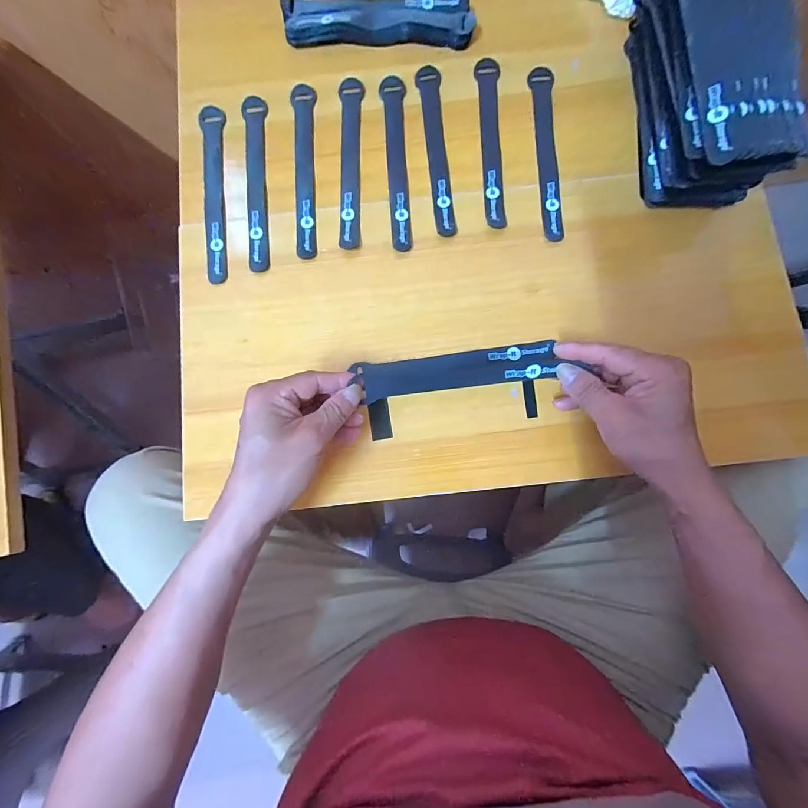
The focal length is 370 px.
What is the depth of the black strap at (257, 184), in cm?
39.1
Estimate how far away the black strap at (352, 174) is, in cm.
39.1
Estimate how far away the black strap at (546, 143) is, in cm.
38.7
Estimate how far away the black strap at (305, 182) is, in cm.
39.1
